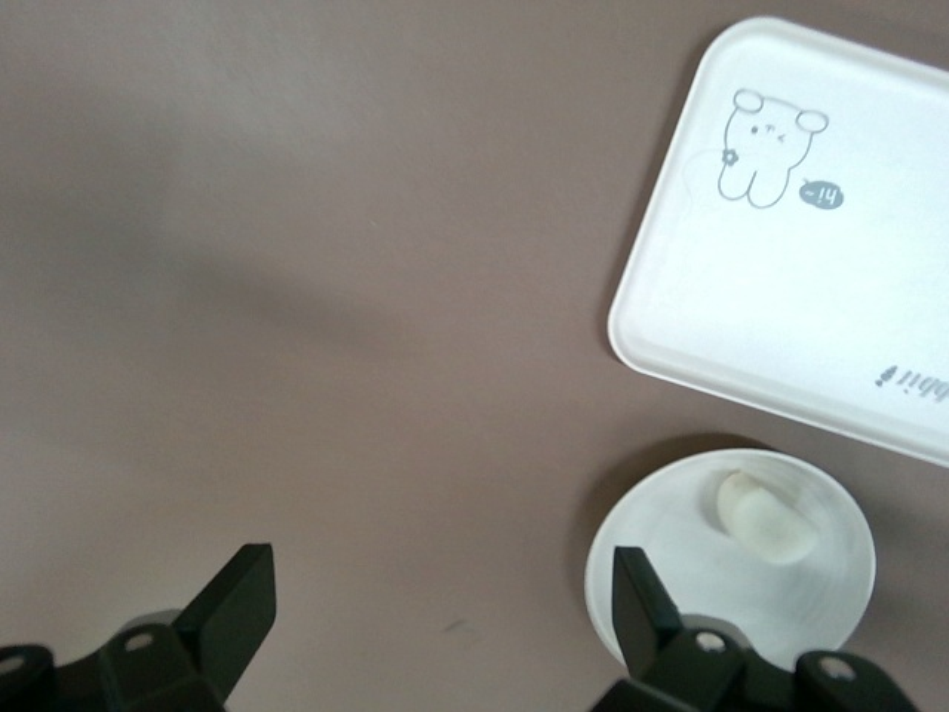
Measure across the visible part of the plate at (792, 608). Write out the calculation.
True size: about 20.1 cm
Opposite edges: (590, 550), (874, 565)
Apparent size = sqrt((874 - 590)^2 + (565 - 550)^2) = 284 px
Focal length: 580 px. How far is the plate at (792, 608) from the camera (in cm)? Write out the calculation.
Depth = focal length * true size / apparent size = 580 * 20.1 / 284 = 41.0 cm
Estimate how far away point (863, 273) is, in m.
0.37
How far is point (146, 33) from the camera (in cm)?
36.1
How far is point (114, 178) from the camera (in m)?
0.39
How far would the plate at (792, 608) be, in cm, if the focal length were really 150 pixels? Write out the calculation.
Depth = focal length * true size / apparent size = 150 * 20.1 / 284 = 10.6 cm
